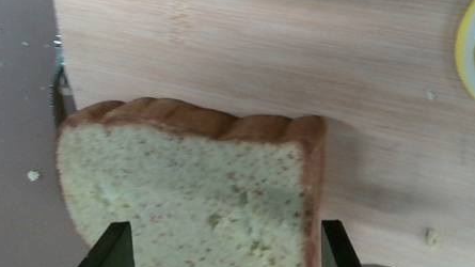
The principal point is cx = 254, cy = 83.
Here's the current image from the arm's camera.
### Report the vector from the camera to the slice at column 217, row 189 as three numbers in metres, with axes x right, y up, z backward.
(-0.017, -0.049, -0.190)

